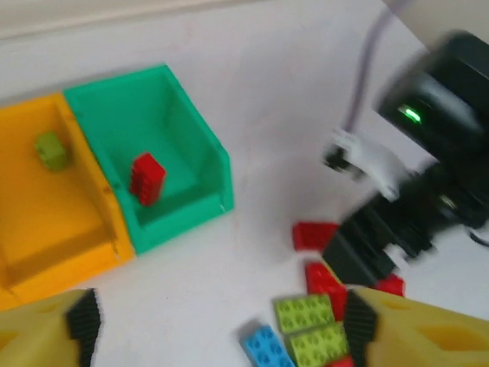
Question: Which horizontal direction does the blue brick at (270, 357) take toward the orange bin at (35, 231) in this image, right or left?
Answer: left

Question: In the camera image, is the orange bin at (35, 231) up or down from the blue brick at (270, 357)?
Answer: up

